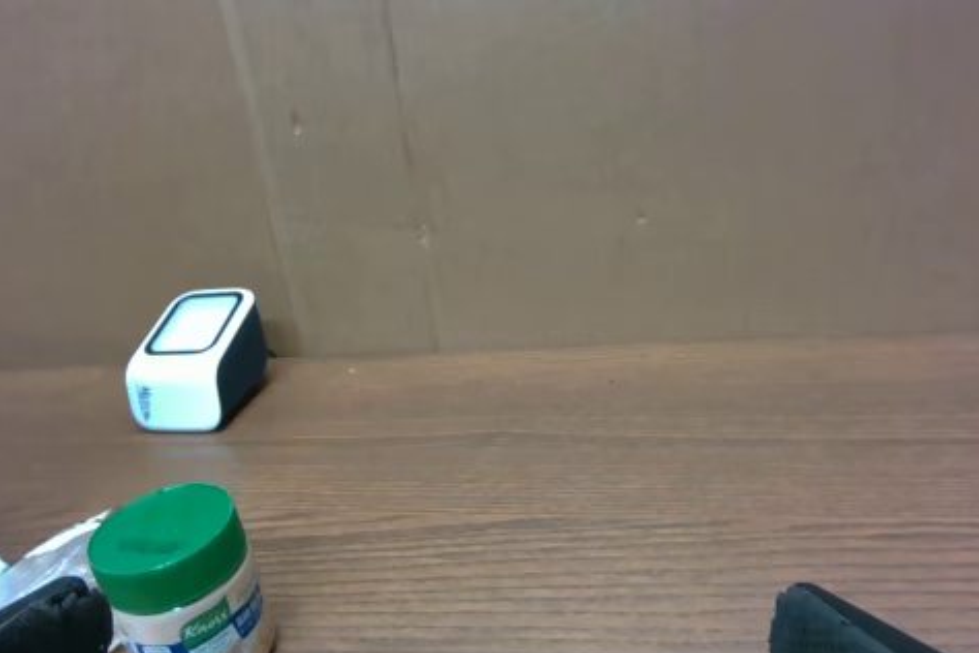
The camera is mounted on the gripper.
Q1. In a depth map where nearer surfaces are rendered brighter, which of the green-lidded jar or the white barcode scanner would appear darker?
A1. the white barcode scanner

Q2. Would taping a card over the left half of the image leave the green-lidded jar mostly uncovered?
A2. no

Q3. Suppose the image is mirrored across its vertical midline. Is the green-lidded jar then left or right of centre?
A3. right

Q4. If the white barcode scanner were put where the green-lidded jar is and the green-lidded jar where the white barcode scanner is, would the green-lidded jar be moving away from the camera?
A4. yes

